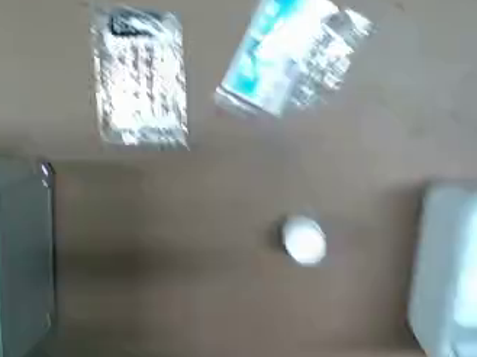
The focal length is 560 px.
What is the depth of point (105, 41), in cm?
47.5
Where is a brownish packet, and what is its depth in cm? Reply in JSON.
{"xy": [142, 76], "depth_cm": 48.2}
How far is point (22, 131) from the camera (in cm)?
49.6
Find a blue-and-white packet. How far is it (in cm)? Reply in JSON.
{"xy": [293, 45], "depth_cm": 47.4}
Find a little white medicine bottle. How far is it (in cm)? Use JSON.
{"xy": [305, 240], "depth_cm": 45.5}
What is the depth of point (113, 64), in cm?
48.0
